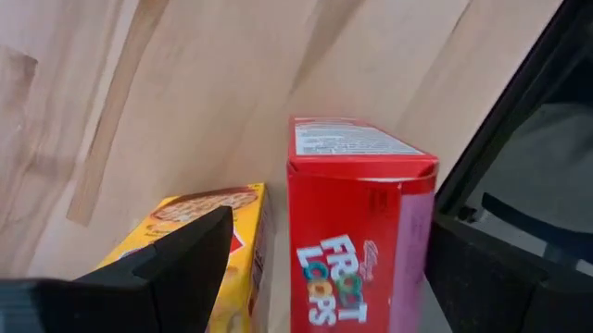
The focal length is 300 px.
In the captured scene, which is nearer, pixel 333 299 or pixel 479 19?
pixel 333 299

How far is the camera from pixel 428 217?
8.7 centimetres

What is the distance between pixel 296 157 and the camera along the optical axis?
0.085m

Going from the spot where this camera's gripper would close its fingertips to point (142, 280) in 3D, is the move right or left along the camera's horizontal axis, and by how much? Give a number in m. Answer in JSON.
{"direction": "left", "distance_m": 0.039}

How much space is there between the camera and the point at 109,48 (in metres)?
0.183

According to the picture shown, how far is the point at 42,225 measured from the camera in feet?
0.706

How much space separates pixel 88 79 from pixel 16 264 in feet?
0.509

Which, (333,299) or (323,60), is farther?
(323,60)

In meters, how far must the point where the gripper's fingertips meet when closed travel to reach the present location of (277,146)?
0.104

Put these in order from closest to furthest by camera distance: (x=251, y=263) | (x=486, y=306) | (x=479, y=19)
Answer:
1. (x=486, y=306)
2. (x=251, y=263)
3. (x=479, y=19)

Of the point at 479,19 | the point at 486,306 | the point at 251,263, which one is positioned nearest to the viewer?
the point at 486,306

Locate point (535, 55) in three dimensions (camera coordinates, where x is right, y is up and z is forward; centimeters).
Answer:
(15.3, 7.4, 19.1)

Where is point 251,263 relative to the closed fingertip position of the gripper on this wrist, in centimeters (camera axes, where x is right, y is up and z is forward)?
(-3.0, -2.0, 1.5)

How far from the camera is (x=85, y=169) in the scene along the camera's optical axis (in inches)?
8.06

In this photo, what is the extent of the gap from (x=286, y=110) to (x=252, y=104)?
23 millimetres

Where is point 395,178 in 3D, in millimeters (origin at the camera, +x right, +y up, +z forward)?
(26, -2, 81)

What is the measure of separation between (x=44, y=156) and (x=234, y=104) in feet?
0.443

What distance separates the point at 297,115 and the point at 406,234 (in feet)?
0.427

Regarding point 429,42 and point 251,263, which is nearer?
point 251,263

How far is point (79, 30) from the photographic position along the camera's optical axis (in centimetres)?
18.0

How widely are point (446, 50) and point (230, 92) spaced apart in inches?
5.52

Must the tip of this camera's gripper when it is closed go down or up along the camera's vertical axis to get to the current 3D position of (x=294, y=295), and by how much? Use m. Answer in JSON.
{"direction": "down", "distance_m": 0.019}

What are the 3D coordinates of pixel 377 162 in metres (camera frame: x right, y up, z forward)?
(0.022, 0.002, 0.082)

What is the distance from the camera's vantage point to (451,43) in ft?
0.618

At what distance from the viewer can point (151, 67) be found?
187 millimetres

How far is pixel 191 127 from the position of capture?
19.8cm

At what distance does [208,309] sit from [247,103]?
138mm
